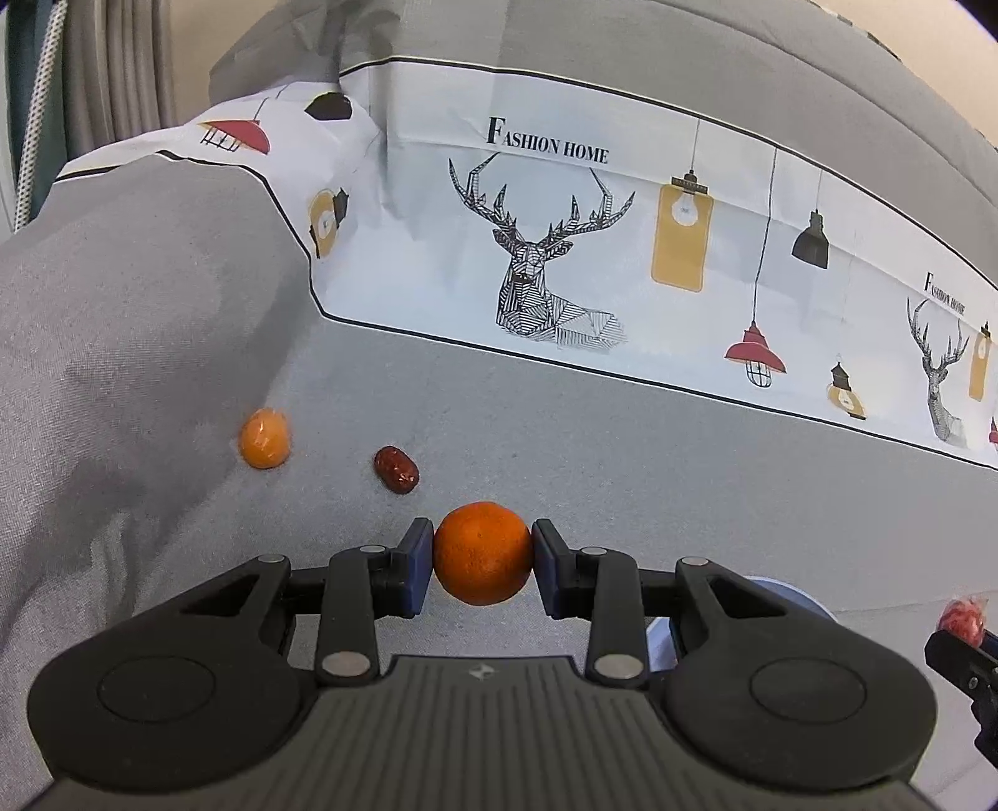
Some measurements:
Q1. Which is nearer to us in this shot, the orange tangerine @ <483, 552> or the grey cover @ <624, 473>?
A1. the orange tangerine

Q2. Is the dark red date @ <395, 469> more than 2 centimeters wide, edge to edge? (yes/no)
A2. yes

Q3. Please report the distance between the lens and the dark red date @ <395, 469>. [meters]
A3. 0.279 meters

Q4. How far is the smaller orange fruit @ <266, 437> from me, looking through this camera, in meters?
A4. 0.274 meters

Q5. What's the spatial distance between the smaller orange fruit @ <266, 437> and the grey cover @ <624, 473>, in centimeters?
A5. 24.7 centimeters

